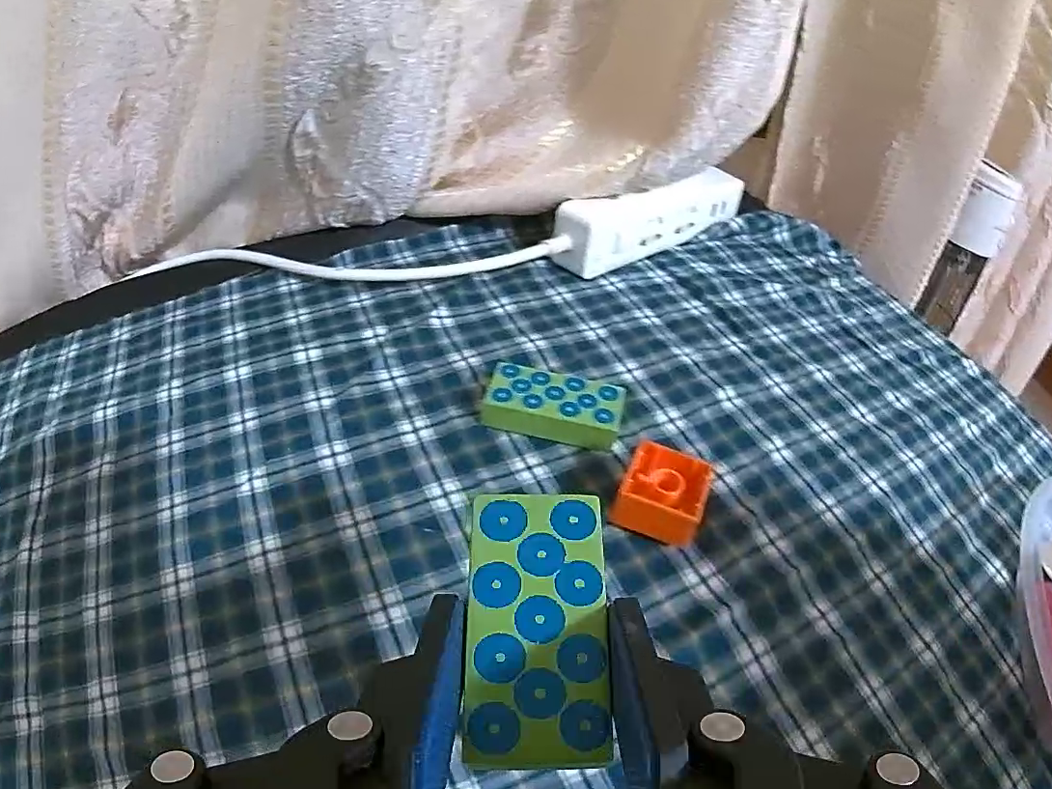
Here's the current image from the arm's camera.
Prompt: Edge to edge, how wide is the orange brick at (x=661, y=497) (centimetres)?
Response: Around 3.3 centimetres, I'd say.

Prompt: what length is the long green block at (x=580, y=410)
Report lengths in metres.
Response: Somewhere around 0.061 metres.

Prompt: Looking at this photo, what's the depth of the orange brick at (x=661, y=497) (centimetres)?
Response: 22.4 centimetres or so.

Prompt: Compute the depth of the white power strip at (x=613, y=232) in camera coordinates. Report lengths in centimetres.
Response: 35.3 centimetres.

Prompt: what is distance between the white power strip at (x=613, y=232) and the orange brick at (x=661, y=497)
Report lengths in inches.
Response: Around 8.0 inches, point to point.

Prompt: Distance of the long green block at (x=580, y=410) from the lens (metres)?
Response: Around 0.260 metres.

